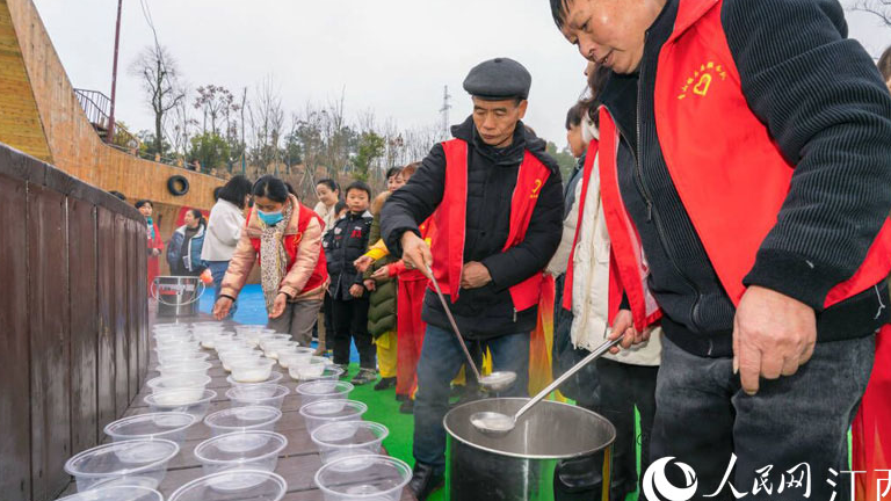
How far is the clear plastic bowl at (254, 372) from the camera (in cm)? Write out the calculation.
Edge pixels: (228, 376), (274, 369)
True span ~ 17.5 cm
Apparent span = sqrt((274 - 228)**2 + (376 - 369)**2) = 47 px
Focal length ~ 530 px
Depth = focal length * true span / apparent span = 530 * 17.5 / 47 = 197.3 cm
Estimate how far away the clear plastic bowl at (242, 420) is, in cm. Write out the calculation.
Edge pixels: (203, 420), (281, 416)
True span ~ 22.9 cm
Apparent span = sqrt((281 - 203)**2 + (420 - 416)**2) = 78 px
Depth = focal length * true span / apparent span = 530 * 22.9 / 78 = 155.6 cm
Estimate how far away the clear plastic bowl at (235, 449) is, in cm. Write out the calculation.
Edge pixels: (193, 451), (285, 448)
True span ~ 23.1 cm
Apparent span = sqrt((285 - 193)**2 + (451 - 448)**2) = 92 px
Depth = focal length * true span / apparent span = 530 * 23.1 / 92 = 133.1 cm
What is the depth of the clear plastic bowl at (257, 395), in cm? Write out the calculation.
Edge pixels: (225, 391), (288, 395)
True span ~ 21.1 cm
Apparent span = sqrt((288 - 225)**2 + (395 - 391)**2) = 63 px
Depth = focal length * true span / apparent span = 530 * 21.1 / 63 = 177.5 cm
